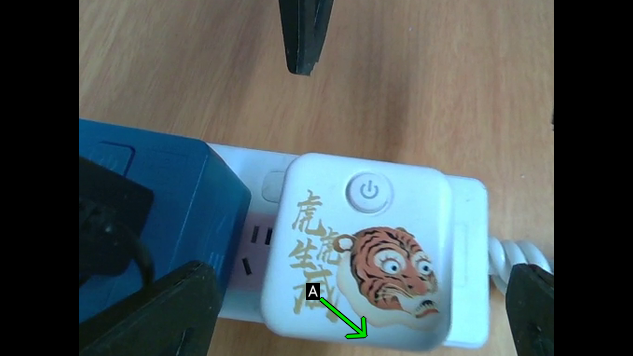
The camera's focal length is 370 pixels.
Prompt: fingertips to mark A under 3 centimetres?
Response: yes

